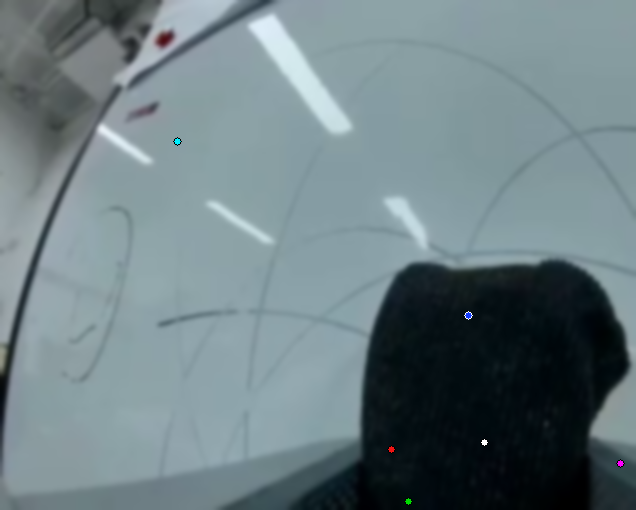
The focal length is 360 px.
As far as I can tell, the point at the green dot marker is 8.3 centimeters from the camera.
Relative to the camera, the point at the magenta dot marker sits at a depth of 6.2 centimeters.
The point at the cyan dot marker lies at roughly 28.4 centimeters from the camera.
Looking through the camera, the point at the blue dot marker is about 8.8 centimeters away.
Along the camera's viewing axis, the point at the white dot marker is 7.5 centimeters out.
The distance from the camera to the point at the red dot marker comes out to 8.9 centimeters.
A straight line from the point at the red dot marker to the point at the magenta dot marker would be 6.2 centimeters long.
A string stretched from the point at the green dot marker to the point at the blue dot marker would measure 5.3 centimeters.
